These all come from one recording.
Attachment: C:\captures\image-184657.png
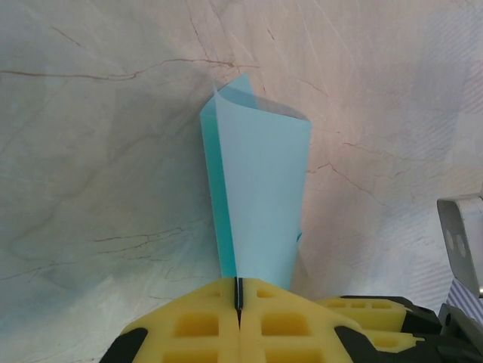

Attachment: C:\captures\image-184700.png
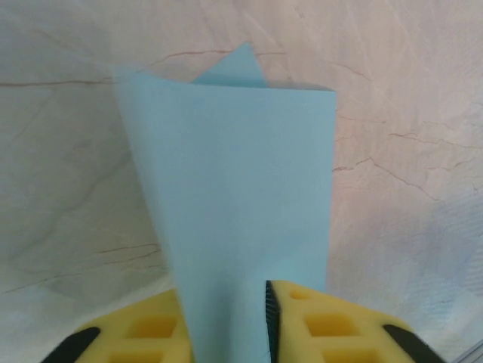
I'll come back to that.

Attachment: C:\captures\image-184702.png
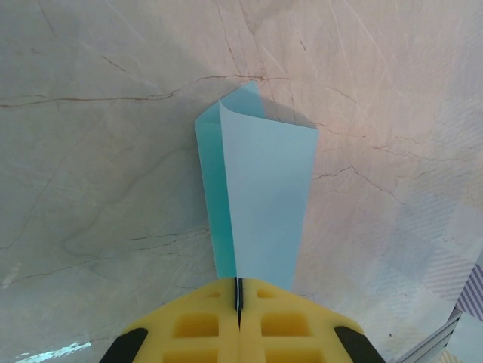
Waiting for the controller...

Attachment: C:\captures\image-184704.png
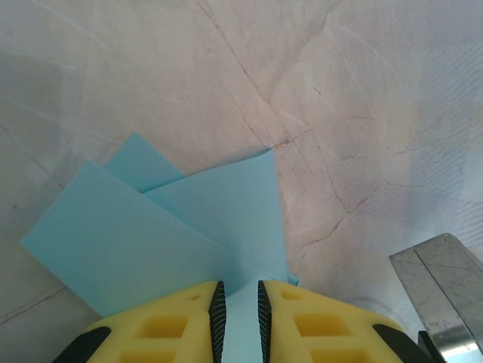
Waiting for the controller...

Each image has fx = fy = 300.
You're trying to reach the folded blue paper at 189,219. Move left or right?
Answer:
left
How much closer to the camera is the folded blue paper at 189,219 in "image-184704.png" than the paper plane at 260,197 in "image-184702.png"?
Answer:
4.5 cm
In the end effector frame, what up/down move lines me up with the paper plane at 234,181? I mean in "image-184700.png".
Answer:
up by 2.8 cm
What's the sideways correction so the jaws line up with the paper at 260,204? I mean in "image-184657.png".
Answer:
right by 1.0 cm
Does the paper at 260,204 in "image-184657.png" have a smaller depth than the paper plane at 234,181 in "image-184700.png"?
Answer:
no
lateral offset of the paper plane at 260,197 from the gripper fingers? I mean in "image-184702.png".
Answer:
right by 0.9 cm
